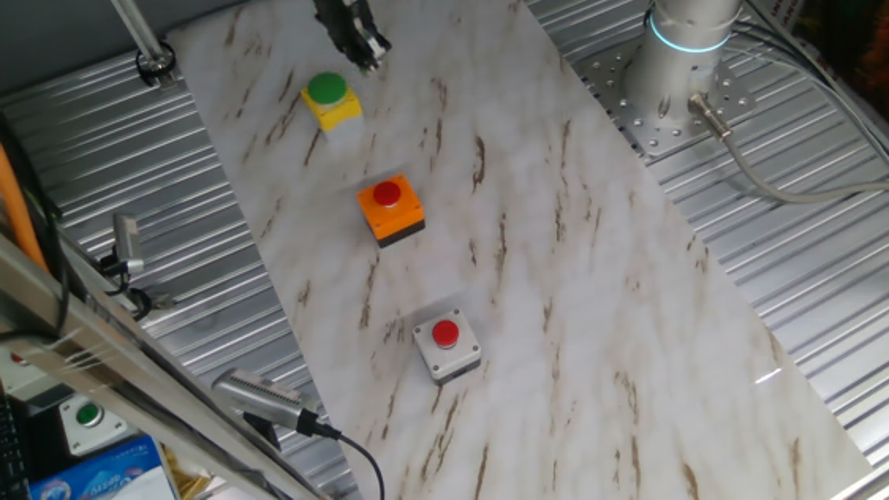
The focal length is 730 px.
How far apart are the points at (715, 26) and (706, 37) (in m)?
0.023
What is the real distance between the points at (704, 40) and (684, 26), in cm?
4.3
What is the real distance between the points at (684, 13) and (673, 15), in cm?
2.0
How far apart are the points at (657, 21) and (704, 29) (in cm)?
7.5
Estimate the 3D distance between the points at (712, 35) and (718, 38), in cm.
2.1
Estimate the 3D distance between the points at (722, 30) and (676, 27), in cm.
6.9
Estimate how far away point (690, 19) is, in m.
1.039
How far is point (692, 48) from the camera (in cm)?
108.8
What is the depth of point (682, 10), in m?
1.033
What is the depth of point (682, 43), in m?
1.082
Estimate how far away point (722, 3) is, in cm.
101.1
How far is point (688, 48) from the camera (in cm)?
108.8
